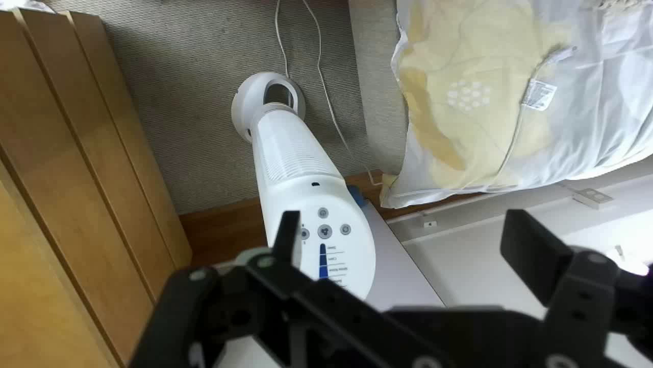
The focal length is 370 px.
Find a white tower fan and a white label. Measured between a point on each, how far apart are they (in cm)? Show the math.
White tower fan: pixel (300, 180), depth: about 50.0 cm
White label: pixel (541, 91), depth: about 72.5 cm
Gap in the image plane: about 48.2 cm
Depth gap = 72.5 - 50.0 = 22.5 cm
Total distance = sqrt(gap in the image plane^2 + depth gap^2) = sqrt(48.2^2 + 22.5^2) = 53.2 cm
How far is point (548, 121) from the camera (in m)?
0.758
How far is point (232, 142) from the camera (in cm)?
136.4
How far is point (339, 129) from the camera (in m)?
1.436
